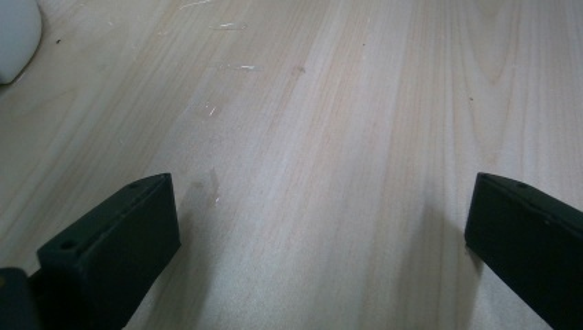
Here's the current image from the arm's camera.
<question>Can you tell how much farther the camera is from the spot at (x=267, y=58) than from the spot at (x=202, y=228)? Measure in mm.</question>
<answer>35 millimeters farther.</answer>
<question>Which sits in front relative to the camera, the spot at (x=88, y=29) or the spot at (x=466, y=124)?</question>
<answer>The spot at (x=466, y=124) is in front.</answer>
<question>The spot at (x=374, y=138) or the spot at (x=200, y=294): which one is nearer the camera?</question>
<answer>The spot at (x=200, y=294) is nearer.</answer>
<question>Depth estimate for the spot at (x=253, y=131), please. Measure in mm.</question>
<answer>I'd say 115 millimeters.</answer>
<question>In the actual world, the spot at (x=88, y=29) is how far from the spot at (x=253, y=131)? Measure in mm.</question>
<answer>Just about 99 millimeters.</answer>
